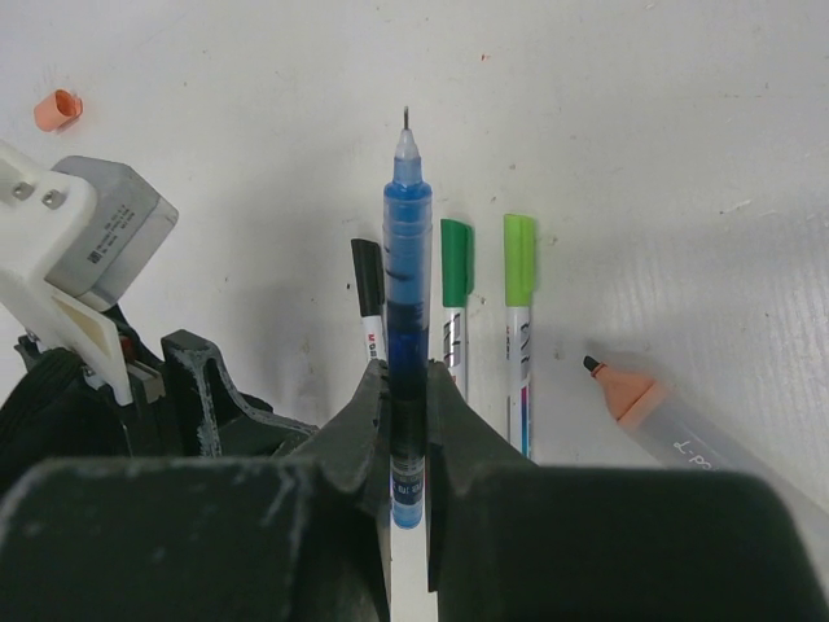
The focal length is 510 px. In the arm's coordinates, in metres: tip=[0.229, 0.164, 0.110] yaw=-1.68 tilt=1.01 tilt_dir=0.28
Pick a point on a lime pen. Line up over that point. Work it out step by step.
Lime pen: pixel (520, 227)
Going straight down, the gripper lands at: (513, 357)
Error right in the image ≈ 0.004 m
Error up in the image ≈ 0.057 m
Image right, in the arm's axes = (cos(yaw), sin(yaw)) = (cos(-1.68), sin(-1.68)) = (-0.109, -0.994)
Image up, in the arm's axes = (-sin(yaw), cos(yaw)) = (0.994, -0.109)
Move = error right · image right + error up · image up = 0.004 · (-0.109, -0.994) + 0.057 · (0.994, -0.109) = (0.056, -0.010) m
New position = tip + move = (0.229, 0.164) + (0.056, -0.010) = (0.285, 0.154) m
Distance to move = √(0.056² + (-0.010)²) = 0.057 m
Already lined up (within 0.02 m)? 0.057 ≥ 0.02, so no
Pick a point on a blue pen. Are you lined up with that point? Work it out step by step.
Blue pen: pixel (407, 210)
Going straight down, the gripper lands at: (513, 357)
Error right in the image ≈ 0.028 m, after correcting for the viewing angle (in raw pixels, the point is left of the landing spot)
Error up in the image ≈ 0.036 m
Image right, in the arm's axes = (cos(yaw), sin(yaw)) = (cos(-1.68), sin(-1.68)) = (-0.109, -0.994)
Image up, in the arm's axes = (-sin(yaw), cos(yaw)) = (0.994, -0.109)
Move = error right · image right + error up · image up = 0.028 · (-0.109, -0.994) + 0.036 · (0.994, -0.109) = (0.033, -0.032) m
New position = tip + move = (0.229, 0.164) + (0.033, -0.032) = (0.262, 0.132) m
Distance to move = √(0.033² + (-0.032)²) = 0.046 m
Lined up (within 0.02 m)? 0.046 ≥ 0.02, so no
